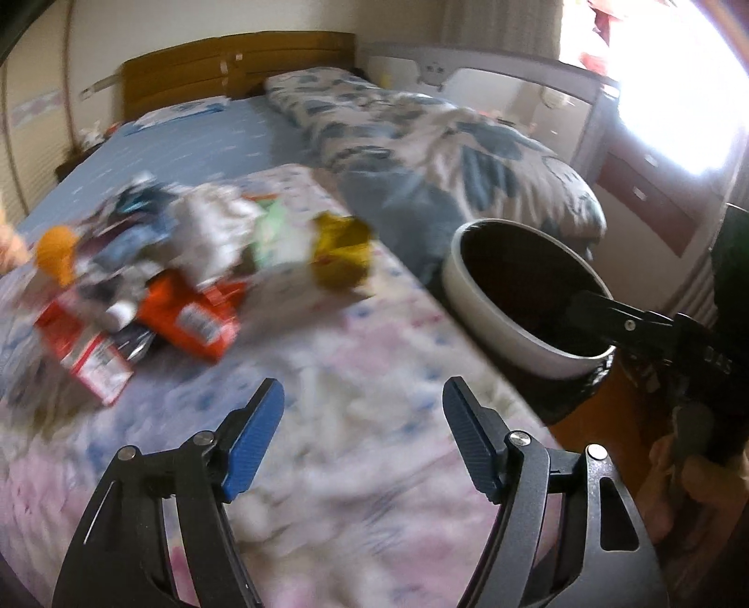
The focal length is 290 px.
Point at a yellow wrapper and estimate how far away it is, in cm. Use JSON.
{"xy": [341, 258], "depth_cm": 18.5}
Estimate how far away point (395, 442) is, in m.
0.143
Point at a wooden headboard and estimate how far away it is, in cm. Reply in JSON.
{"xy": [230, 75], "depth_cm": 138.0}
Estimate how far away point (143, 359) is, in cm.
15.8
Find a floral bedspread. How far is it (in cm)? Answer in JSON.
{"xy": [363, 507], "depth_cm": 11.7}
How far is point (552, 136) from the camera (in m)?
0.647
